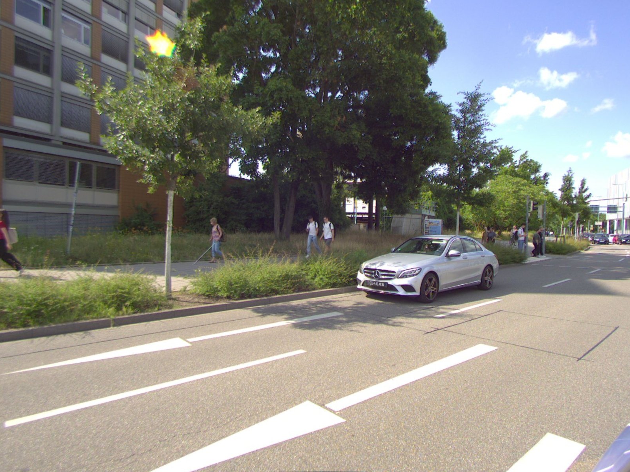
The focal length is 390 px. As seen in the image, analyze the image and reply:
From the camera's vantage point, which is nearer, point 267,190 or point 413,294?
point 413,294

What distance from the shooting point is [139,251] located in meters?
14.3

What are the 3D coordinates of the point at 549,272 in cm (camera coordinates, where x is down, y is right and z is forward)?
(132, 882, 1444)

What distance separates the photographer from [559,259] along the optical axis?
20.8m

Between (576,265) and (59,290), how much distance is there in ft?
63.7

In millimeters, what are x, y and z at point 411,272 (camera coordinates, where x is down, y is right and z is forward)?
(754, 2058, 8294)

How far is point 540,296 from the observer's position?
8.98 meters

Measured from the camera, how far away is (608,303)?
810 centimetres

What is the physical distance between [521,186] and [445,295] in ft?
151

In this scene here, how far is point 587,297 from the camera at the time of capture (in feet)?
29.3

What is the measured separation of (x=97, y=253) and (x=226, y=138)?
8310 mm

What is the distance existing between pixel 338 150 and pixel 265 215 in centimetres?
1157

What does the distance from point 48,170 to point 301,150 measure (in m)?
13.4

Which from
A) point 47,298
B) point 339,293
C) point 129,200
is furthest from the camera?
point 129,200

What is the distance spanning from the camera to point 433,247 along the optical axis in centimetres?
1031

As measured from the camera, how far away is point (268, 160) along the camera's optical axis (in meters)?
18.3

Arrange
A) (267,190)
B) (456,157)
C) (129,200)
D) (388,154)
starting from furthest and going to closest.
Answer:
(267,190) > (129,200) > (388,154) > (456,157)

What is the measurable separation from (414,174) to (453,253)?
15.2 m

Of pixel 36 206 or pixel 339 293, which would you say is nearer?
pixel 339 293

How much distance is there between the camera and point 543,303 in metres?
8.23

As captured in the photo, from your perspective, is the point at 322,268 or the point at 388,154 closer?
the point at 322,268

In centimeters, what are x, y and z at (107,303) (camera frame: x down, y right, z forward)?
(109, -350, 673)

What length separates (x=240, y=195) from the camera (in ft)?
104
